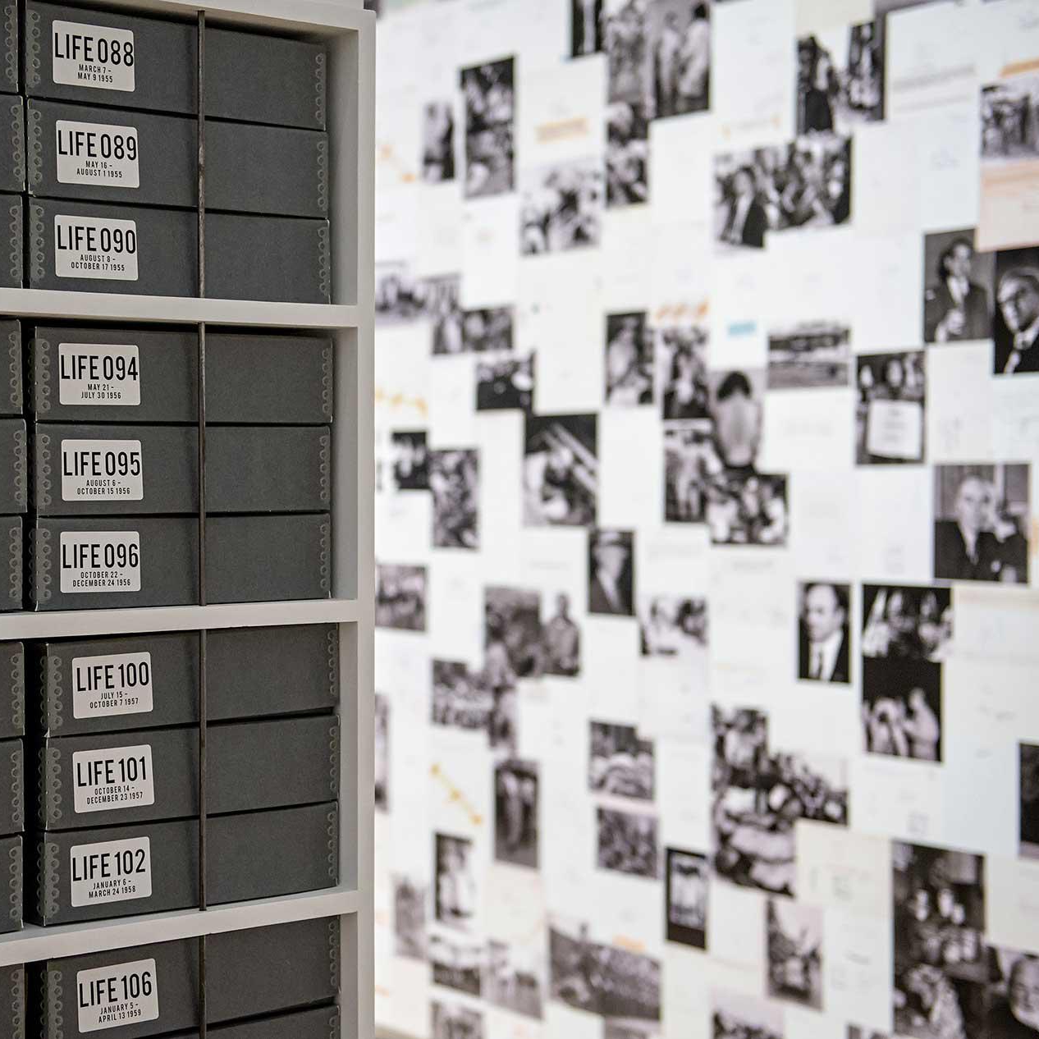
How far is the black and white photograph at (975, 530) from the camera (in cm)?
225.4
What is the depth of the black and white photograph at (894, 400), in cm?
236.7
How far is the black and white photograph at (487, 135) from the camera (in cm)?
303.5
